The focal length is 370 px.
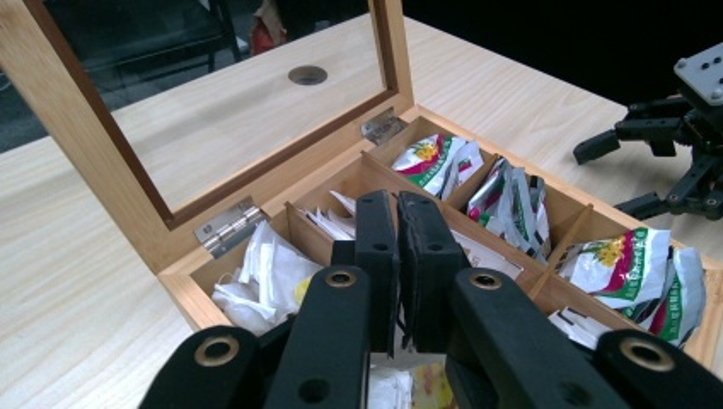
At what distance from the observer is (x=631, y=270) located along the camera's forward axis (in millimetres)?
212

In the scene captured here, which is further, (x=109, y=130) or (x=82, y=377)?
(x=82, y=377)

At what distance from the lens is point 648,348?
57 millimetres

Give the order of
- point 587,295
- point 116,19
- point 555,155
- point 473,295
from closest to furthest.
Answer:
1. point 473,295
2. point 116,19
3. point 587,295
4. point 555,155

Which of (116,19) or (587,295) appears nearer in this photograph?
(116,19)

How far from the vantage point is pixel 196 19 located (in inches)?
7.23

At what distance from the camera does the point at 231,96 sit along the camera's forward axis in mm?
207

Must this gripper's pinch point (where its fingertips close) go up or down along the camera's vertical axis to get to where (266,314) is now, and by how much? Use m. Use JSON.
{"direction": "down", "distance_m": 0.045}

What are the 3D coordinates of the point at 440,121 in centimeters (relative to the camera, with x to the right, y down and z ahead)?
(6.3, -6.6, 29.5)

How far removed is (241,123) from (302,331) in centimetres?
18.0

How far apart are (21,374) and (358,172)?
0.246m

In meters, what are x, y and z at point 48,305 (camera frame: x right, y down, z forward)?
(-0.217, 0.070, 0.255)

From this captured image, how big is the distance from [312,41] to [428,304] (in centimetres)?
20.7

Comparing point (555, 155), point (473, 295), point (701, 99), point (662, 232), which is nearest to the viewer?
point (473, 295)

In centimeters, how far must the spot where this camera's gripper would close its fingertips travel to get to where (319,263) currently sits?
12.5

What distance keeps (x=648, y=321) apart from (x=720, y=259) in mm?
181

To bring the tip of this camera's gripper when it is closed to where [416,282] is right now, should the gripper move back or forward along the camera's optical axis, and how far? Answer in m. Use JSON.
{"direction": "back", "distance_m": 0.033}

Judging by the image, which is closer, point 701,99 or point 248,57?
point 248,57

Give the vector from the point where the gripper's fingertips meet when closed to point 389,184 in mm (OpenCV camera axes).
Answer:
(10, -21, 147)

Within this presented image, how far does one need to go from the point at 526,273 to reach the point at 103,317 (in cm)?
27.6

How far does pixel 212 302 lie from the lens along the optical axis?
0.600 ft

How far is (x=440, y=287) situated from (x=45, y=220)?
1.168 ft

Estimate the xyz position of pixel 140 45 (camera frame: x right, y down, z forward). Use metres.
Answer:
(-0.101, -0.073, 0.167)

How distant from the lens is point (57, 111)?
149 mm

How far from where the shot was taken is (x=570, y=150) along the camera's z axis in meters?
0.398

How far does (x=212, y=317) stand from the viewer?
178 mm

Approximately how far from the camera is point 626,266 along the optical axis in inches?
8.44
